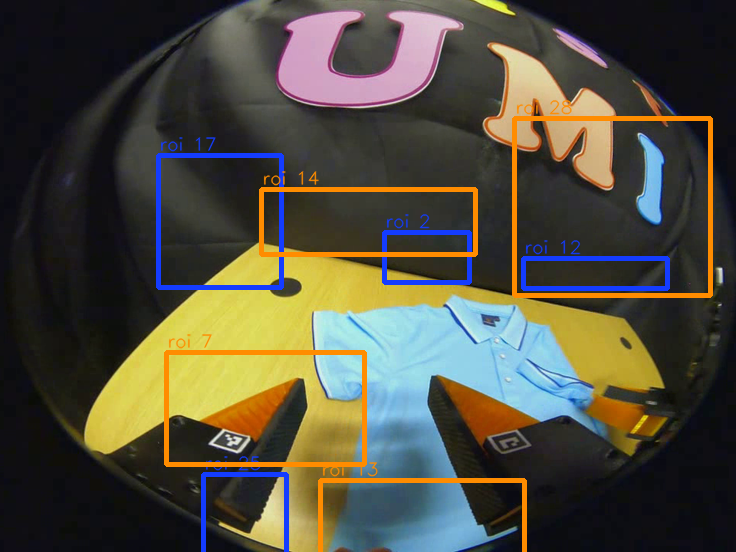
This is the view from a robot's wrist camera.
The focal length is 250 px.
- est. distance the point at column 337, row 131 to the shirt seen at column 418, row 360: 40.5cm
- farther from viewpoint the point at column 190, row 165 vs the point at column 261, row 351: The point at column 190, row 165
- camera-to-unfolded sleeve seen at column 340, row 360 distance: 25.8cm
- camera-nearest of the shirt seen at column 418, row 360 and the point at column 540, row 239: The shirt seen at column 418, row 360
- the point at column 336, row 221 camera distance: 43.6cm
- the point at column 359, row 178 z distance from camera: 38.4cm
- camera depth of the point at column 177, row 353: 20.4cm
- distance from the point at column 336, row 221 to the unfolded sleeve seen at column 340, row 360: 28.5cm
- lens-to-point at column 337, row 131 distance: 33.5cm
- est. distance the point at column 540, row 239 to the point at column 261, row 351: 50.9cm
